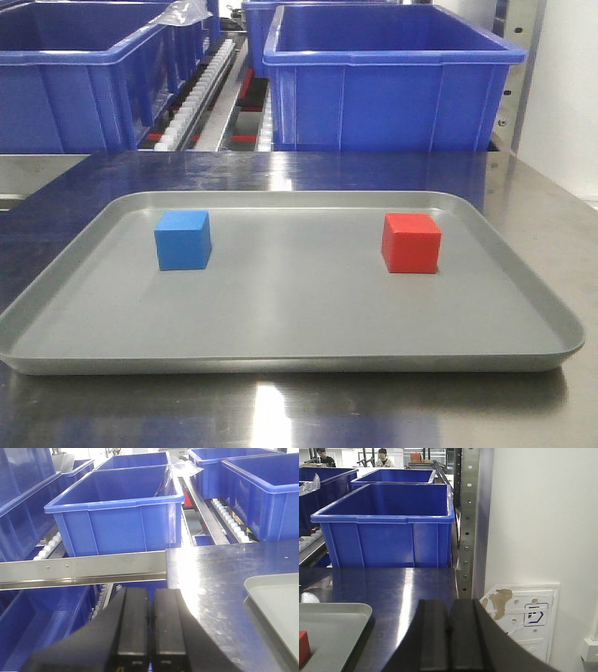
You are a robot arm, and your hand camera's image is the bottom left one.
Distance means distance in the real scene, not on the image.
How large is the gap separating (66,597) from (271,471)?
42.46 inches

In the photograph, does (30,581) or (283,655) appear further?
(30,581)

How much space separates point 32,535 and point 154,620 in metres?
0.771

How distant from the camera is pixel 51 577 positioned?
67.4 cm

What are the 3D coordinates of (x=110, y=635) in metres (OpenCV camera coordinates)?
(-0.011, 0.028, 0.077)

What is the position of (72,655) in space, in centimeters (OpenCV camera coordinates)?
(-1.9, 2.8, 6.3)

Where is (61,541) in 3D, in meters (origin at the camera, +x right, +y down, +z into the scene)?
(-0.285, -0.031, 0.807)

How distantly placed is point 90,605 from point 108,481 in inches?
22.59

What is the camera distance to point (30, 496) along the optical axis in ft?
2.503

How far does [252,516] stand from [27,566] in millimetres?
657

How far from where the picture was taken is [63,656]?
6.1 centimetres

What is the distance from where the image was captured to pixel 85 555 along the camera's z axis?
0.657m

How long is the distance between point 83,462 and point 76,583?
94.0 centimetres

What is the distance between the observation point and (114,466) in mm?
1373

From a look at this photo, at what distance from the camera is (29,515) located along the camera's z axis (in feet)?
2.468

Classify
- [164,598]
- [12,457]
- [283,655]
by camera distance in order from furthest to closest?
[12,457], [283,655], [164,598]

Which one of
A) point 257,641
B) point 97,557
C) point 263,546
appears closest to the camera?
point 257,641

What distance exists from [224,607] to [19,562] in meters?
0.545

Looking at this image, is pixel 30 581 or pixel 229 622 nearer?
pixel 229 622

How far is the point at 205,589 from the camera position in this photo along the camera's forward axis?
41.0 centimetres

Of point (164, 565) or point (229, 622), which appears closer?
point (229, 622)

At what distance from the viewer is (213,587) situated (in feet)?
1.359

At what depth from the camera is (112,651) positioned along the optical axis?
6.8 centimetres
